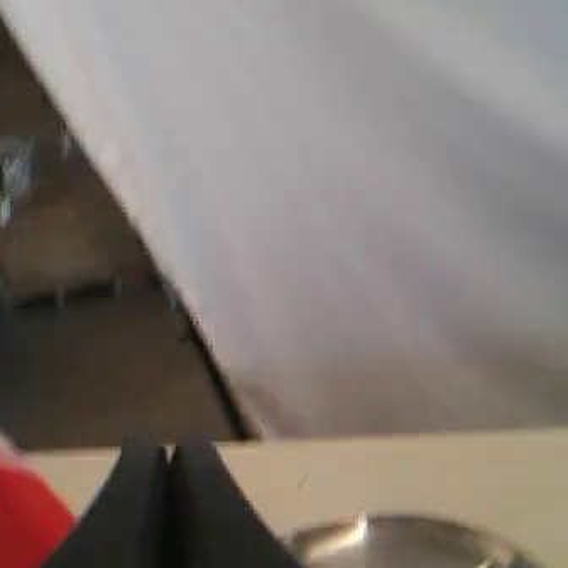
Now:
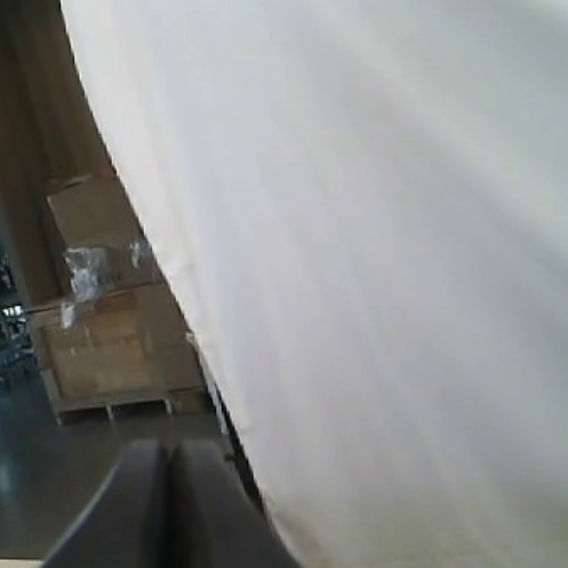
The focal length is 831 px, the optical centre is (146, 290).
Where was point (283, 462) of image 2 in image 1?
[234, 331]
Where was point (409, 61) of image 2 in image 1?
out of view
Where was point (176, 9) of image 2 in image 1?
out of view
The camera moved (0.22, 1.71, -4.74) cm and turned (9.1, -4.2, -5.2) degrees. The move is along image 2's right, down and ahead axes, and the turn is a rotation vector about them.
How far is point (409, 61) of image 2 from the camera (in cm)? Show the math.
Same point in image 1: out of view, so can't triangulate
Depth by eye ~ 103.1 cm
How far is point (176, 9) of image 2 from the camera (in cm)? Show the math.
Same point in image 1: out of view, so can't triangulate
Depth by eye ~ 124.1 cm
